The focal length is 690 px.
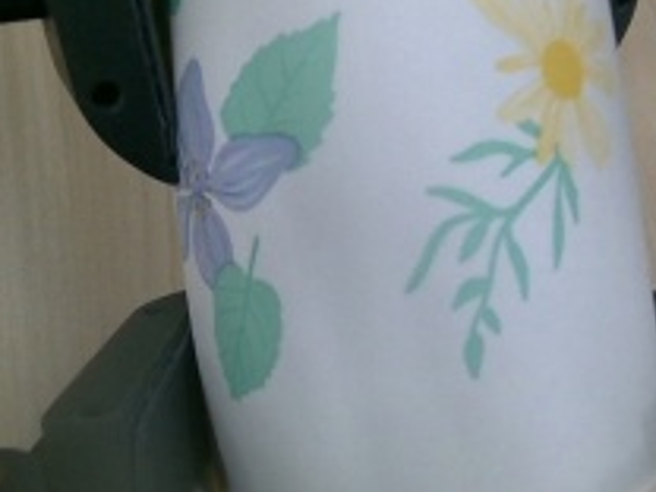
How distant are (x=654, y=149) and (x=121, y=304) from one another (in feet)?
0.422

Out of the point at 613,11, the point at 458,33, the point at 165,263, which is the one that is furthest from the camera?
the point at 165,263

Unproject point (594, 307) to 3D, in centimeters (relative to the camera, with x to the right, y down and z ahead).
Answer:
(2.3, 0.5, 5.8)

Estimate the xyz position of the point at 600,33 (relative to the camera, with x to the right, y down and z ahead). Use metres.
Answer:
(0.025, -0.019, 0.062)

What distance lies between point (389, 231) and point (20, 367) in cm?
10.8

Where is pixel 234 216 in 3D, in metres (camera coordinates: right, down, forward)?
(-0.008, -0.003, 0.062)

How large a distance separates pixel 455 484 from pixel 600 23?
0.043 metres

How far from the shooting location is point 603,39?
2.48 inches

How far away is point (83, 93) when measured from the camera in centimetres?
7.1

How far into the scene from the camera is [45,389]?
13.5 cm

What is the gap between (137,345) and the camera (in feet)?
0.247

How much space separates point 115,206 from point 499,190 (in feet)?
0.365

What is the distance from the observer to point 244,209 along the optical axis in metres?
0.061

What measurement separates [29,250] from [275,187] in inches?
4.08

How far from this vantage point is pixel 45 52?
161 millimetres

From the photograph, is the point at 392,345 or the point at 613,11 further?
the point at 613,11

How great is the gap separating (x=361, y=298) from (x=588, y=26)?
3.2 cm

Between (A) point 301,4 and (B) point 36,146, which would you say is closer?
(A) point 301,4

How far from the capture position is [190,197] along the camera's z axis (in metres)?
0.068

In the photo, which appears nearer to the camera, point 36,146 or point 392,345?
point 392,345

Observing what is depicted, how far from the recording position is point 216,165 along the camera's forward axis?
0.063 m

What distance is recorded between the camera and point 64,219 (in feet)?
0.484

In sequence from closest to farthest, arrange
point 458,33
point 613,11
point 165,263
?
point 458,33
point 613,11
point 165,263
